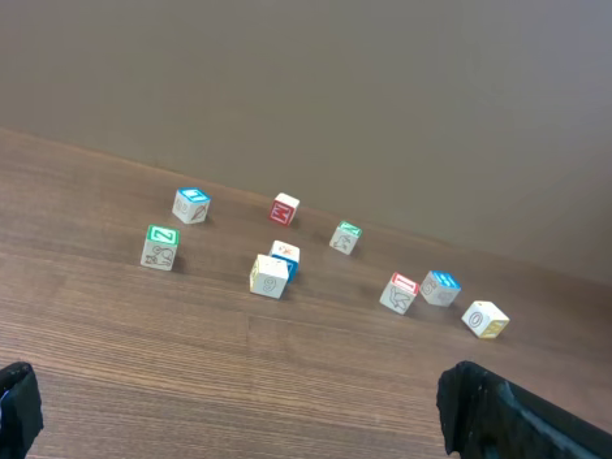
gripper aperture needed for the small wooden cube located at (163, 236)? Tell me briefly. Just about 3.0 cm.
